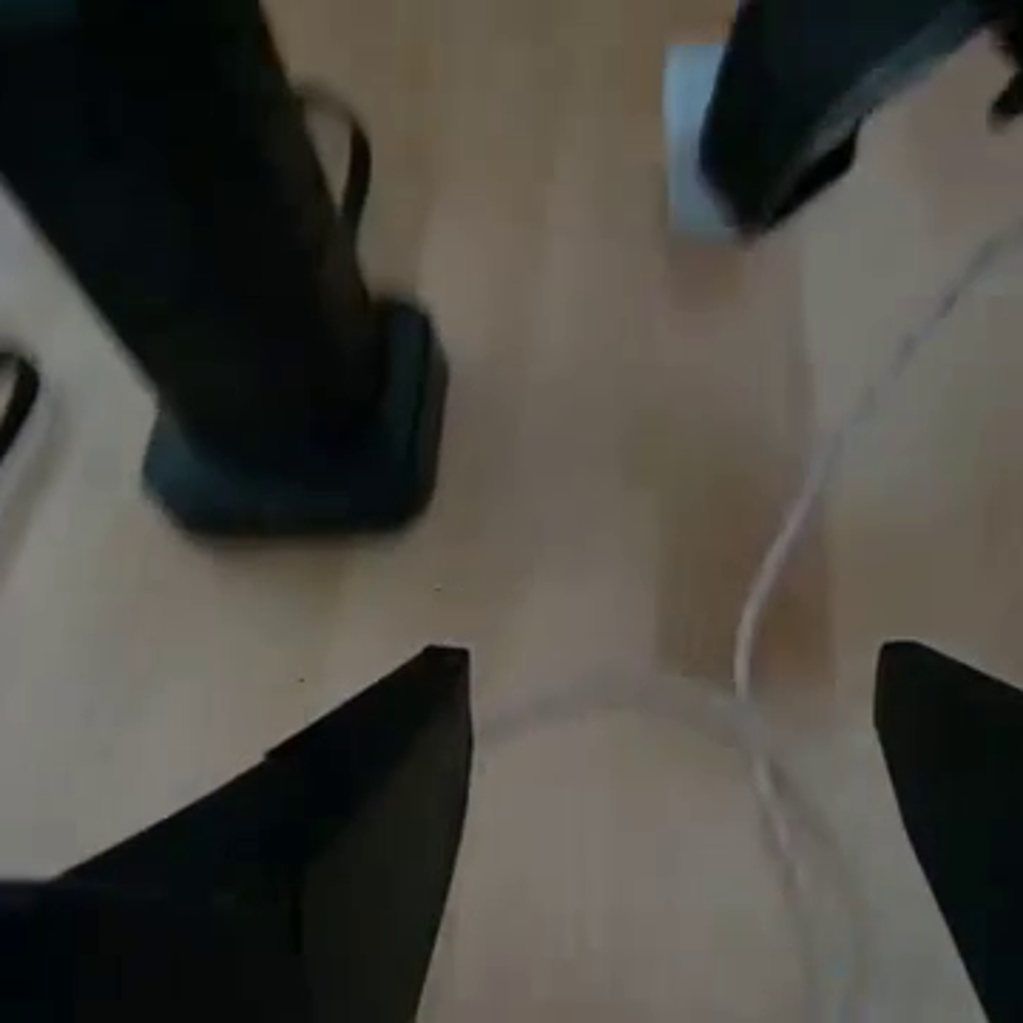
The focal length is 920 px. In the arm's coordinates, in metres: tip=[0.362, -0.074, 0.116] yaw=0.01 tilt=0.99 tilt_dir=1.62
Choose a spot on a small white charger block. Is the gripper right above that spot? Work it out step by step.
Small white charger block: at (694, 61)
Spot straight below the gripper: (659, 926)
Gap right in the image ≈ 0.025 m
Gap up in the image ≈ 0.267 m
Image right, in the arm's axes = (cos(yaw), sin(yaw)) = (cos(0.01), sin(0.01)) = (1.000, 0.010)
Image up, in the arm's axes = (-sin(yaw), cos(yaw)) = (-0.010, 1.000)
Move = gap right * image right + gap up * image up = 0.025 * (1.000, 0.010) + 0.267 * (-0.010, 1.000) = (0.022, 0.267) m
Goal = tip + move = (0.362, -0.074) + (0.022, 0.267) = (0.384, 0.193) m
Length of the move = sqrt(0.022^2 + 0.267^2) = 0.268 m
Lined up (within 0.02 m)? 0.268 >= 0.02, so no
